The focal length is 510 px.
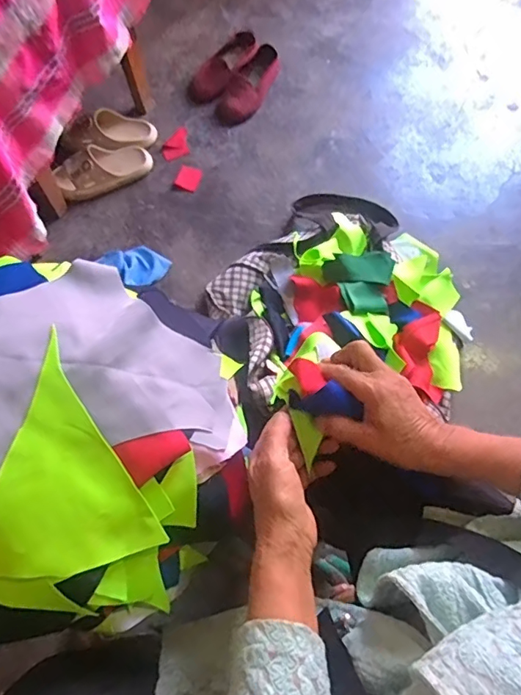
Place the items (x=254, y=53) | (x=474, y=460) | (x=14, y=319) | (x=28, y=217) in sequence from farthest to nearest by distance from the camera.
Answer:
(x=254, y=53)
(x=28, y=217)
(x=14, y=319)
(x=474, y=460)

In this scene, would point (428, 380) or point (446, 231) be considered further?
point (446, 231)

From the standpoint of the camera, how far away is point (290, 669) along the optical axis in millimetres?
334

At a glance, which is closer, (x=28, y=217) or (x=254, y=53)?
(x=28, y=217)

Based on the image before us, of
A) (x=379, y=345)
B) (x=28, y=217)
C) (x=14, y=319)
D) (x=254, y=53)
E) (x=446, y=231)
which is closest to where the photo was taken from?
(x=14, y=319)

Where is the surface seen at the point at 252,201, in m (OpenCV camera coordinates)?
(-0.018, -0.318, 1.112)

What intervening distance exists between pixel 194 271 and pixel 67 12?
472 millimetres

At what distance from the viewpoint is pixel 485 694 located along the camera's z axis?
244mm

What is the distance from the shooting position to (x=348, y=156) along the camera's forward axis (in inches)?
46.60

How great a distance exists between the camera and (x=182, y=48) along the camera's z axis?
4.262 ft

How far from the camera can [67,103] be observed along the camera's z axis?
82.0cm

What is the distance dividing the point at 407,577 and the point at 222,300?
672 millimetres

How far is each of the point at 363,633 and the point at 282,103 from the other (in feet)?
3.857

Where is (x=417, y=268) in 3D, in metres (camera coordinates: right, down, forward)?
(0.298, -0.149, 0.962)

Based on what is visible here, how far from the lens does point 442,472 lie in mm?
419

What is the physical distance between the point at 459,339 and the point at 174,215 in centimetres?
64.1

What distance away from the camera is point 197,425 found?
0.459 metres

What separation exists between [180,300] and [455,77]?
3.034 feet

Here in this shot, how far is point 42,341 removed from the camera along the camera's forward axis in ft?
1.475

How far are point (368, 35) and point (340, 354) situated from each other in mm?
1218

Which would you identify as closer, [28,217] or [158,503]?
[158,503]

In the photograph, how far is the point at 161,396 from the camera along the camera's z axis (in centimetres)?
44.9

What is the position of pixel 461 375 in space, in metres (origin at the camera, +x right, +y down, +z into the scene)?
(0.373, 0.053, 0.946)
